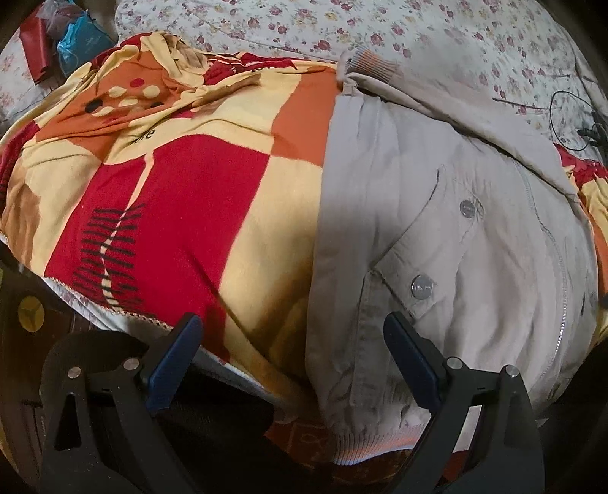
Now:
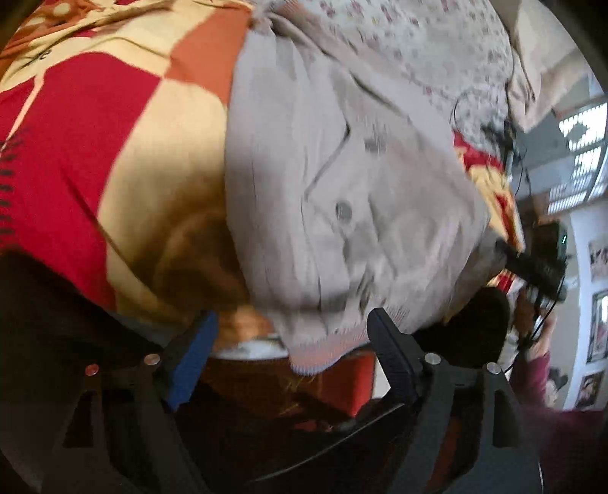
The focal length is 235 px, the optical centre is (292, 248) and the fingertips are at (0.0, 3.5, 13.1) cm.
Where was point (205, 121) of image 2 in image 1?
[315, 194]
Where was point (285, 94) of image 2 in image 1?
[375, 159]
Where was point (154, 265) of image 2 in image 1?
[274, 336]
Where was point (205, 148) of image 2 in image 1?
[316, 222]
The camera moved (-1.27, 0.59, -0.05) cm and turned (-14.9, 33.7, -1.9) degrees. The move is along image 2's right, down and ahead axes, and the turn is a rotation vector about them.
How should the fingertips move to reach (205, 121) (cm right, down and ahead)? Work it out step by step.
Same point in image 1: (315, 194)
Lens distortion: too large to triangulate
Depth ~ 13.1 cm
Right of the camera ~ -5.8 cm
Down from the camera ~ -8.4 cm
From the fingertips = (right, down, depth) - fingertips = (-5.8, -8.4, 13.1) - (0.0, 3.5, 13.1) = (-5.8, -11.9, 0.0) cm
Would closing now pinch that exact spot? no
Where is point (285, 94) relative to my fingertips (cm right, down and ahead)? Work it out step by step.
Same point in image 1: (375, 159)
Lens distortion: too large to triangulate
Depth ~ 15.1 cm
Right of the camera ~ -0.5 cm
Down from the camera ~ -11.7 cm
From the fingertips = (right, down, depth) - fingertips = (-0.5, -11.7, 15.1) - (0.0, 3.5, 13.1) = (-0.5, -15.2, 2.0) cm
Would closing now pinch that exact spot? no
